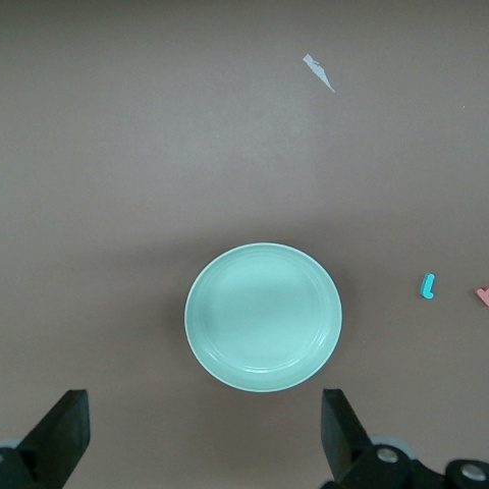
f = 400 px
Estimate depth: the empty green plate @ (264, 315). -> About 20.3 inches.
Is the empty green plate @ (264, 315) leftward or rightward of the gripper? -> Right for the empty green plate @ (264, 315).
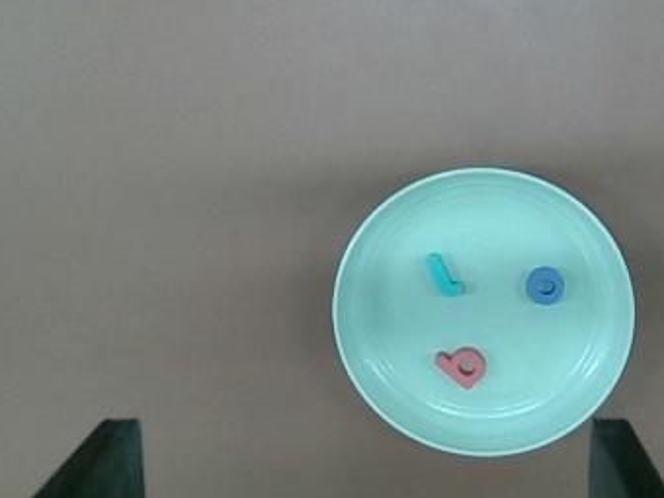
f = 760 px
Estimate depth: the green plate @ (395, 379). -> About 20.6 inches.
